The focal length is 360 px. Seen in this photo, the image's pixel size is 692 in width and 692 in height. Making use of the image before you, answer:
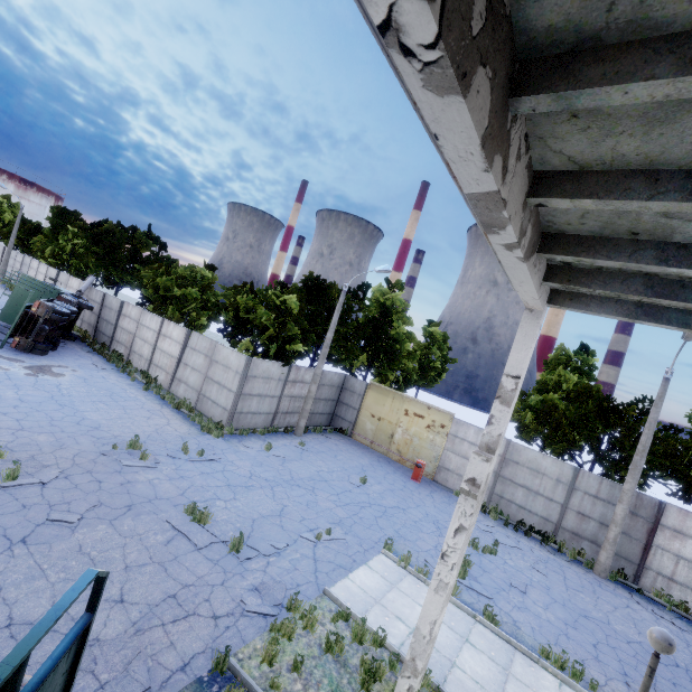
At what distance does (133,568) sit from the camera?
761cm

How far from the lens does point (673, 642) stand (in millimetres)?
5117

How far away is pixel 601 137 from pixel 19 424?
637 inches

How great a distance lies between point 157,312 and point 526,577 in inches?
925

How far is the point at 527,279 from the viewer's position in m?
4.96

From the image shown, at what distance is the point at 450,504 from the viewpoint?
57.1 feet

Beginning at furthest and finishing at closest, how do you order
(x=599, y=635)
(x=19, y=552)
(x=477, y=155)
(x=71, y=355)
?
(x=71, y=355)
(x=599, y=635)
(x=19, y=552)
(x=477, y=155)

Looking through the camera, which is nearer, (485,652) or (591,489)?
(485,652)

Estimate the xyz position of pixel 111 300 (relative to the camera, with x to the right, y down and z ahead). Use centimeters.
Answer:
(-1709, -329, 2584)

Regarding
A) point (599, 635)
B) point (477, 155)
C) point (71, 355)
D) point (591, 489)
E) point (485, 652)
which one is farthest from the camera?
point (71, 355)

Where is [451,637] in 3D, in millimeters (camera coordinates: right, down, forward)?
(2538, 7018, 8693)

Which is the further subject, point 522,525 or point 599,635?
point 522,525

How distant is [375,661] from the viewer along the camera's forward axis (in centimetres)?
684

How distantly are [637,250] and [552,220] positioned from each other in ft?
3.15

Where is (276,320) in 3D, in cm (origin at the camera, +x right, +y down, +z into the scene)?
(-374, -133, 1902)

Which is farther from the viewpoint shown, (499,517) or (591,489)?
(499,517)

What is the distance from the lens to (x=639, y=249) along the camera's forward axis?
162 inches

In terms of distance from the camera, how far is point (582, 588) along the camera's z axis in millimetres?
13364

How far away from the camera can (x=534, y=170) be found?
3650 mm

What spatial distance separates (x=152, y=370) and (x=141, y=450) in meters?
10.4

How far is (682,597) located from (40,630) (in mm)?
21016

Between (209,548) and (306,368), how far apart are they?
1246cm

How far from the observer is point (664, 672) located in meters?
10.1
